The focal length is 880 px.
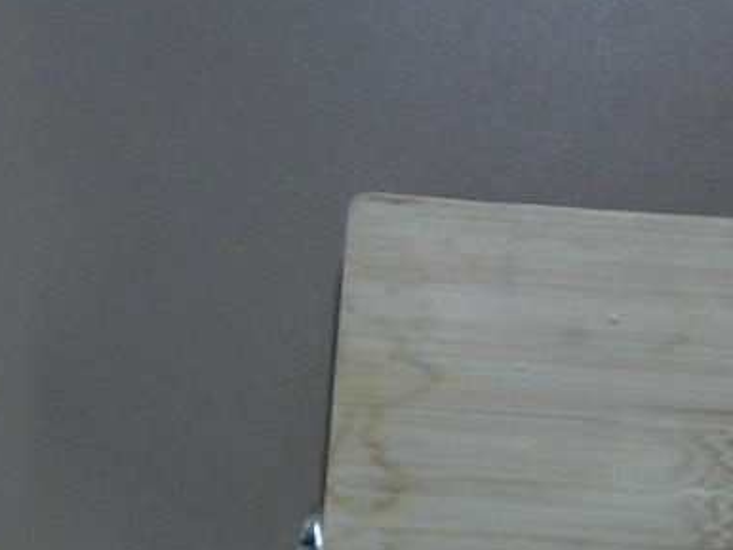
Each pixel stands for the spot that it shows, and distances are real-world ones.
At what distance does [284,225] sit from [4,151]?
0.062 metres

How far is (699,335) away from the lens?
0.532ft

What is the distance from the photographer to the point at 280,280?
0.187 metres

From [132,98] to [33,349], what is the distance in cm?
5.7

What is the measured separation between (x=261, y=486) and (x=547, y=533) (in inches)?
2.31

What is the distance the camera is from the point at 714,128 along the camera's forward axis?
0.185m

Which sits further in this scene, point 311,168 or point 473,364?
point 311,168

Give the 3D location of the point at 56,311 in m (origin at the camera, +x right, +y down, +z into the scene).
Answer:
(-0.064, 0.008, 0.191)

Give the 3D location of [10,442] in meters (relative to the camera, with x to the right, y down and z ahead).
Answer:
(-0.072, 0.034, 0.187)

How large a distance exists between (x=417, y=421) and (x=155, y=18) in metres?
0.107

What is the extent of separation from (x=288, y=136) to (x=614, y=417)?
9.1 centimetres

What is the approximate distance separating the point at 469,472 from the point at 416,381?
20mm

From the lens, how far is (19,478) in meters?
0.185

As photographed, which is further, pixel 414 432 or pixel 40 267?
pixel 40 267

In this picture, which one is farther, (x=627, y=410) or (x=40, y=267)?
(x=40, y=267)

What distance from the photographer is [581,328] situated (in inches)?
6.47

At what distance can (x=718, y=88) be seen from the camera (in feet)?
0.612

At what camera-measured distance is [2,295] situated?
193 millimetres

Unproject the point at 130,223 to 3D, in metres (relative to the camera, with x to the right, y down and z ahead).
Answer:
(-0.049, -0.011, 0.193)

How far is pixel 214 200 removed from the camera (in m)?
0.192

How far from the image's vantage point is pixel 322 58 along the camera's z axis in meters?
0.196
